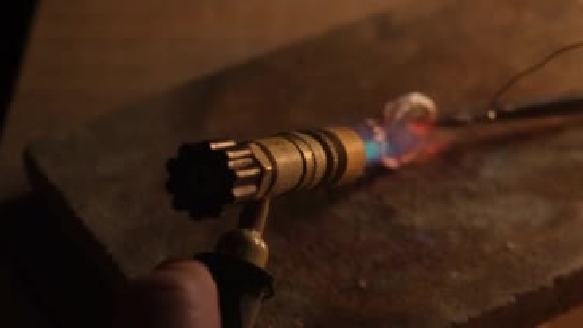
pixel 373,228 distance from viewpoint (cm) ... 62
depth of the black knurled knob at pixel 211,177 (cm) ... 57
pixel 58,99 vs the brass torch nozzle at pixel 262,167 farther ... pixel 58,99
measured depth of pixel 346,86 (cm) ... 68
pixel 333,56 camera range (cm) ... 70
